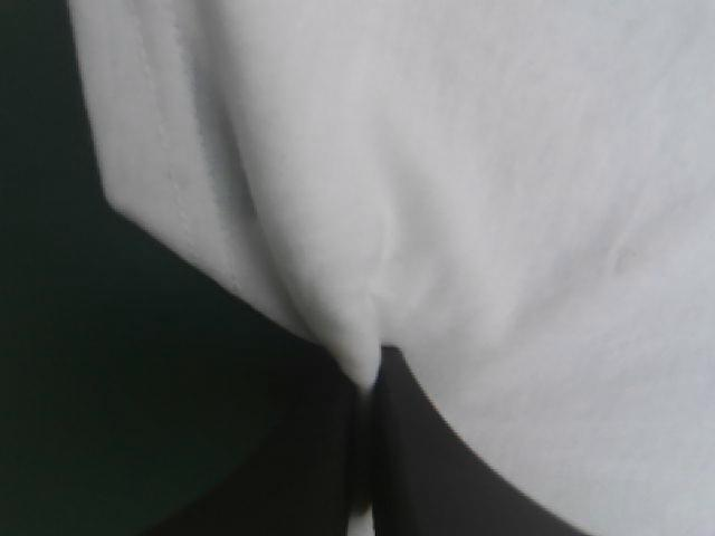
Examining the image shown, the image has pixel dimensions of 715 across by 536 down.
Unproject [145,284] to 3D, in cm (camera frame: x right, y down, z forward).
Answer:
(-4.1, 0.8, 10.8)

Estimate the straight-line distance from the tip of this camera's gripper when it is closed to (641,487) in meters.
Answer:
0.070

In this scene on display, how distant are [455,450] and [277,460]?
2.5cm

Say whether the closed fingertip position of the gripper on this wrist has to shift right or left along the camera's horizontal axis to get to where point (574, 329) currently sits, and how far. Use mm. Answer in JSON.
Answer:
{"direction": "right", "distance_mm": 45}

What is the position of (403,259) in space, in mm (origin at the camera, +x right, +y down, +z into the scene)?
(10, 4, 110)

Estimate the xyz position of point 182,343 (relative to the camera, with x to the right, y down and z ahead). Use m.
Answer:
(-0.035, 0.020, 0.112)

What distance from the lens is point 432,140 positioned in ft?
0.343

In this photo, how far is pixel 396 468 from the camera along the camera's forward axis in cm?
7.5

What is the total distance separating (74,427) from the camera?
11.7 centimetres

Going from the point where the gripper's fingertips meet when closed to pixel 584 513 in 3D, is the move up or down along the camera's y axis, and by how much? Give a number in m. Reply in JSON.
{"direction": "down", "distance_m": 0.032}

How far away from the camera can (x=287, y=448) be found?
0.260ft

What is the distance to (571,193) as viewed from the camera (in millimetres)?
110

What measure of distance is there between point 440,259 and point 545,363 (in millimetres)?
34

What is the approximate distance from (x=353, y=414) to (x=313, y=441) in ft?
0.065

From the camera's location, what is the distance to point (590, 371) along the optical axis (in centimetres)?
12.0

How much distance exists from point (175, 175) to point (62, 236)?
0.083 ft

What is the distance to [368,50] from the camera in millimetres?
99

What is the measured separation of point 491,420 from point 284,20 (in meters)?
0.092

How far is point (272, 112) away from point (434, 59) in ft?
0.103

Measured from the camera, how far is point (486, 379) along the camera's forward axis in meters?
0.119

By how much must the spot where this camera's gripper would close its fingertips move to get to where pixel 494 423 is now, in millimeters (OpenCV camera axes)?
(29, 8, 1)

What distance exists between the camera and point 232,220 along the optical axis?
10.3 centimetres
